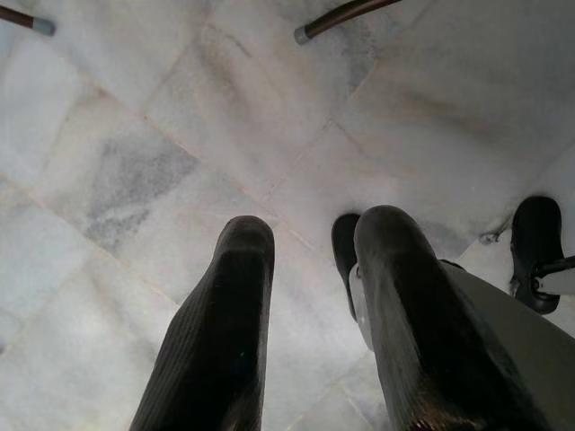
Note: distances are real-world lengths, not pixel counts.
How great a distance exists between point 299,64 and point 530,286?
51.9 centimetres

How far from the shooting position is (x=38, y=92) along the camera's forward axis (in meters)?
0.667

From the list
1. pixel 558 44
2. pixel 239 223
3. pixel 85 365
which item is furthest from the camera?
pixel 85 365

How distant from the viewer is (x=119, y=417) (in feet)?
2.345

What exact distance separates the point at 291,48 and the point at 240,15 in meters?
0.105

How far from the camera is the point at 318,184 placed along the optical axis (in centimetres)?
63.5

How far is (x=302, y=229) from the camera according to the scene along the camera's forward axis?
644 millimetres

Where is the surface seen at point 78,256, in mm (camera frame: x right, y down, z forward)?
(-402, 78, 690)

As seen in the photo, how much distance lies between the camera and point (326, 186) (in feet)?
2.080

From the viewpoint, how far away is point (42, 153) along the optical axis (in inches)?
26.68

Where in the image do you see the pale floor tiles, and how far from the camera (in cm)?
(136,134), 65.7 cm

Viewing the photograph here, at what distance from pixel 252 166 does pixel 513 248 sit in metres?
0.463

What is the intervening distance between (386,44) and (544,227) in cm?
39.4

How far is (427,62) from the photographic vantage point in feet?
1.978

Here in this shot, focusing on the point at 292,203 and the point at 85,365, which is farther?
the point at 85,365

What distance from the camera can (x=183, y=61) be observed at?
25.12 inches

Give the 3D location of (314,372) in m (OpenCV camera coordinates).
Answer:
(0.042, 0.286, 0.664)

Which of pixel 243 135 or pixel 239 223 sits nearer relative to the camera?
pixel 239 223
